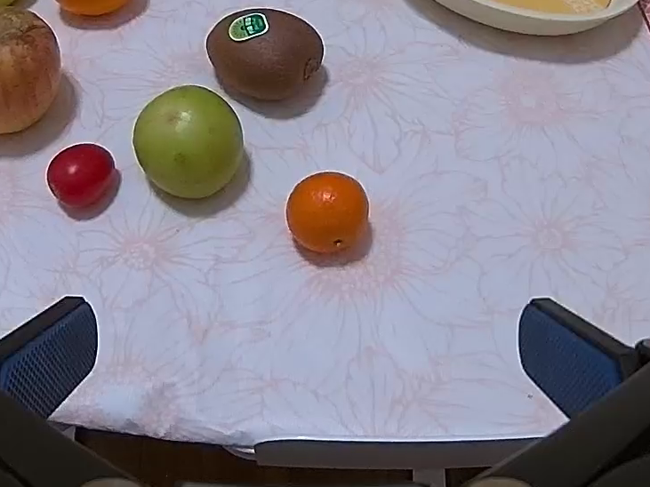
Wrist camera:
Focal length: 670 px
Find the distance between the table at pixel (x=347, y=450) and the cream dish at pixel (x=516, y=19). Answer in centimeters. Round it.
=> Roughly 26cm in a straight line.
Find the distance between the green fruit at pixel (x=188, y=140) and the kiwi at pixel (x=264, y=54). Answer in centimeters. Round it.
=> Roughly 7cm in a straight line.
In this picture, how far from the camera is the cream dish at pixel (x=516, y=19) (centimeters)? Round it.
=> Estimated at 37cm.
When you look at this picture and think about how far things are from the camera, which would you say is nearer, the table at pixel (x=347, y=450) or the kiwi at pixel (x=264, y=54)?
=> It's the table.
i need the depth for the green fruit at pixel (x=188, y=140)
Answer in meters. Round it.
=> About 0.30m.
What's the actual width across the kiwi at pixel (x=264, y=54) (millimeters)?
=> Maybe 61mm.
